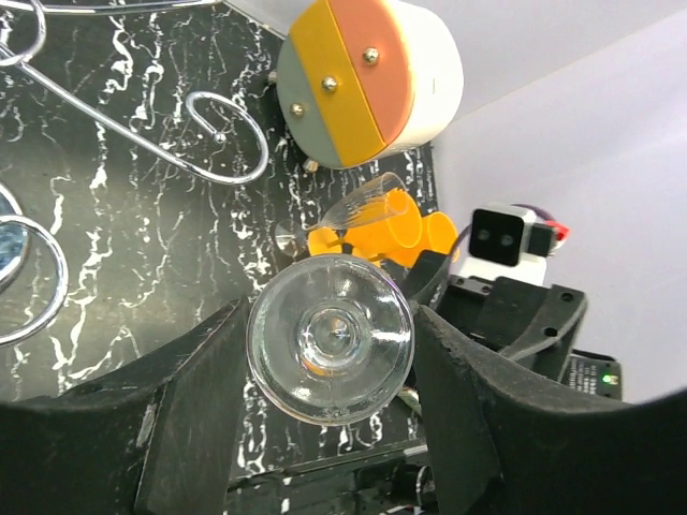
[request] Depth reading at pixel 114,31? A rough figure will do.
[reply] 0.53 meters.
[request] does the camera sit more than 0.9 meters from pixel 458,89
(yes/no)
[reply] No.
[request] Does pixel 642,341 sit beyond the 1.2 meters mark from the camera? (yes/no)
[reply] No.
